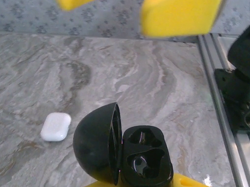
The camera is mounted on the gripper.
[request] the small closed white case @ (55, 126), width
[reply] It measures about 1.8 in.
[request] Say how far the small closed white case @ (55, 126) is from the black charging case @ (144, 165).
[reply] Close to 11.9 in.
